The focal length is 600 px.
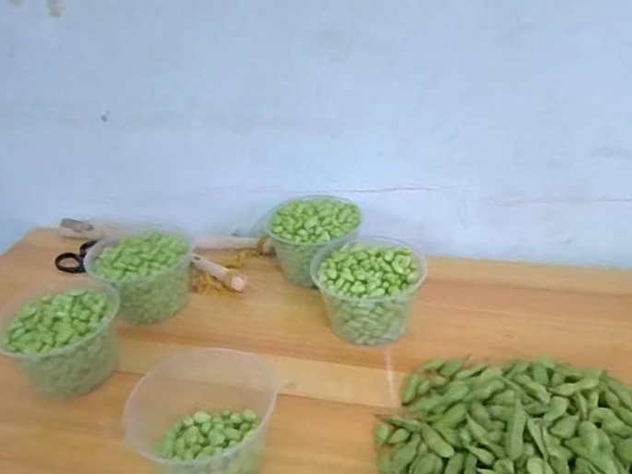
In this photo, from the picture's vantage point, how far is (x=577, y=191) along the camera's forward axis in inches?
26.26

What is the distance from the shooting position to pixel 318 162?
0.733m

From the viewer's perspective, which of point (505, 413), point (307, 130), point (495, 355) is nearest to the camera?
point (505, 413)

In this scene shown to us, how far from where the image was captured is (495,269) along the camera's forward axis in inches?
27.47

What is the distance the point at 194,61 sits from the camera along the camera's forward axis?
0.701 m

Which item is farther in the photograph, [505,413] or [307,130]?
[307,130]

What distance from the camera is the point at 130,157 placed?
817 mm

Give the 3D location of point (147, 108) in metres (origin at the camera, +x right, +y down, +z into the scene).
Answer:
(-0.212, -0.162, 0.756)

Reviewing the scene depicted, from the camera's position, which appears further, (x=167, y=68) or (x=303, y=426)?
(x=167, y=68)

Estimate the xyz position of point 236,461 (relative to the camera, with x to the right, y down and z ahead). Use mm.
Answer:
(-60, 170, 454)

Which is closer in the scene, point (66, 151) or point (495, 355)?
point (495, 355)

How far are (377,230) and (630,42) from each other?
340mm

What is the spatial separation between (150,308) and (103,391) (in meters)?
0.100

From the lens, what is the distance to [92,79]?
75.6cm

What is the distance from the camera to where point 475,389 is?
0.511m

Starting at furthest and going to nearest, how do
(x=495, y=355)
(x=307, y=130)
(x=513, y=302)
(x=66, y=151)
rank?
(x=66, y=151), (x=307, y=130), (x=513, y=302), (x=495, y=355)

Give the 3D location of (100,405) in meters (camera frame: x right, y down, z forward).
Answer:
(-0.204, 0.159, 0.566)

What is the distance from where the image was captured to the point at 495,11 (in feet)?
1.938

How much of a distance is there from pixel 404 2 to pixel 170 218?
426 mm

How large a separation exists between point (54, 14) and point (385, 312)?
0.525m

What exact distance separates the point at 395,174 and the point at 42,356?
42.5 centimetres

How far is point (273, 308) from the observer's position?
692 millimetres

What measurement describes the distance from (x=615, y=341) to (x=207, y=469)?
1.323 ft
